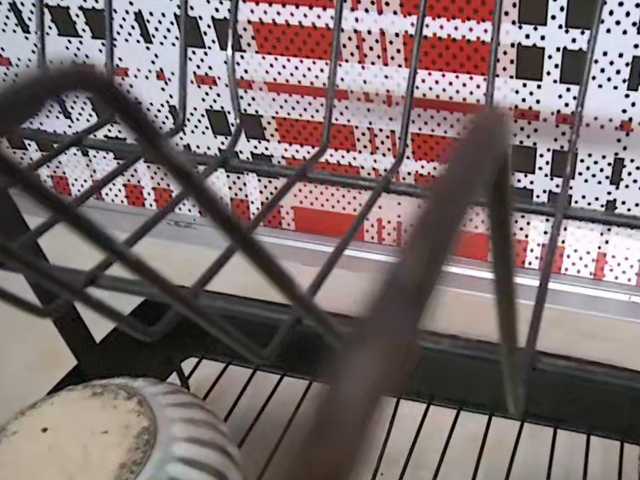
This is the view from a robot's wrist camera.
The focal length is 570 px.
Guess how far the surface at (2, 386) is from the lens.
0.413 m
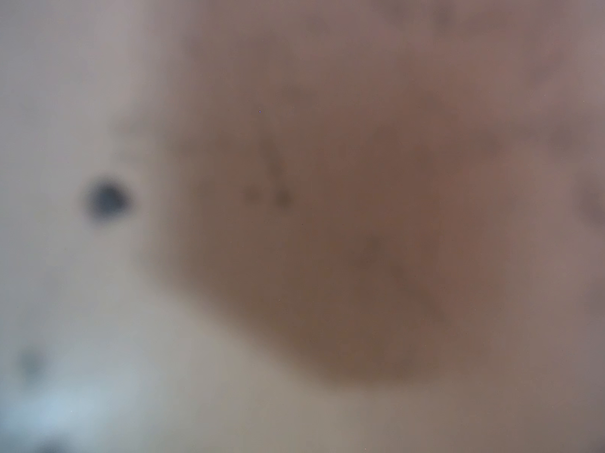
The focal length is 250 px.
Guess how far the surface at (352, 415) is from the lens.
0.048 m
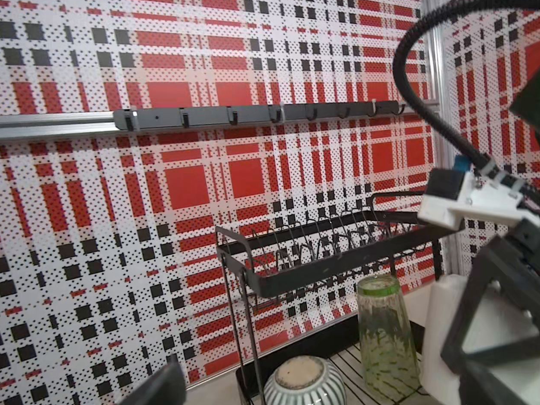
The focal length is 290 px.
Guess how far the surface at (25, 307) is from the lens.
0.515 m
